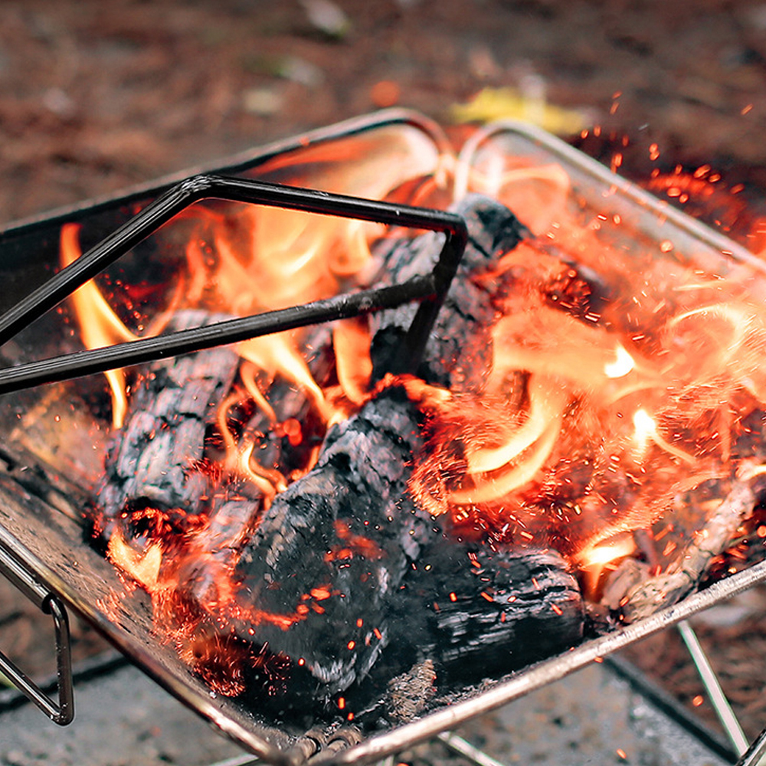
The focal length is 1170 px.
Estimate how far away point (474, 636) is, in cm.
39.5
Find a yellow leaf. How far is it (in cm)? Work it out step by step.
Location: (518, 110)
Opposite edges: (454, 104), (589, 121)
Size in the image = √((589 − 454)² + (121 − 104)²) = 136 px
True size ≈ 10.9 cm
Depth = focal length × true size / size in the image = 1170 × 10.9 / 136 = 93.8 cm
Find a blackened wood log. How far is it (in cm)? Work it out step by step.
Location: (365, 492)
Opposite edges: (292, 672), (495, 204)
Size in the image = √((495 − 292)² + (672 − 204)²) = 510 px
True size ≈ 17.7 cm
Depth = focal length × true size / size in the image = 1170 × 17.7 / 510 = 40.6 cm
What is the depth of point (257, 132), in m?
0.922
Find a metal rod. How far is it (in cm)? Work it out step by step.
Location: (713, 689)
Opposite edges: (681, 621), (744, 751)
Size in the image = √((744 − 681)² + (751 − 621)²) = 144 px
True size ≈ 6.7 cm
Depth = focal length × true size / size in the image = 1170 × 6.7 / 144 = 54.4 cm
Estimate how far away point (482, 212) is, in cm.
48.2
